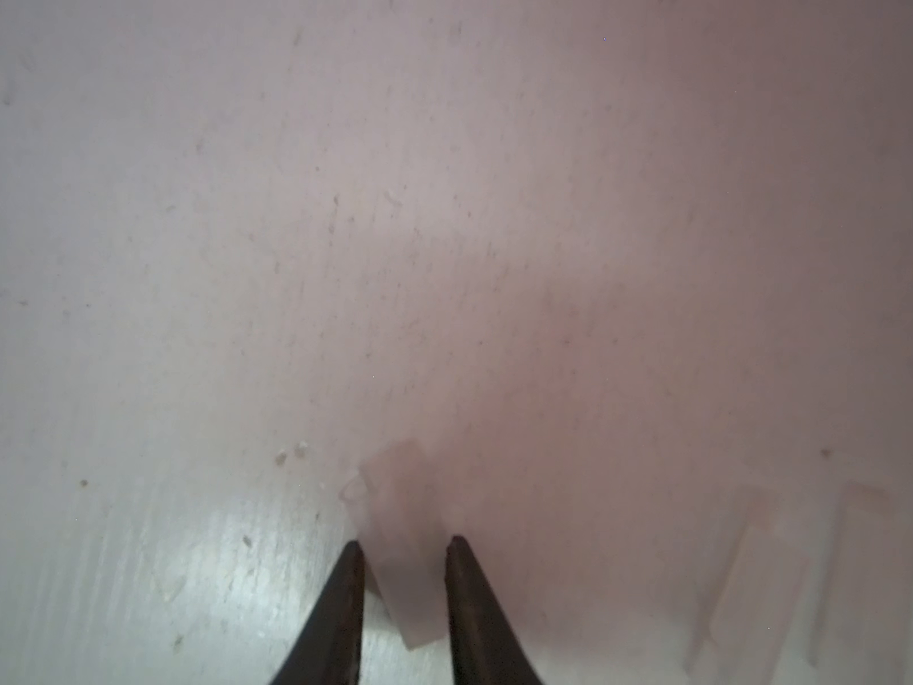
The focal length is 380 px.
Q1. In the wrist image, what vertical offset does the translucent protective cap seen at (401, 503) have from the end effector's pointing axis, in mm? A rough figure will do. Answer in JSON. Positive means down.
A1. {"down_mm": -9}

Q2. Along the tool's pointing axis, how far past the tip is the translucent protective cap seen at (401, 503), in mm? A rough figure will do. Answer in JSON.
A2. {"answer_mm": 9}

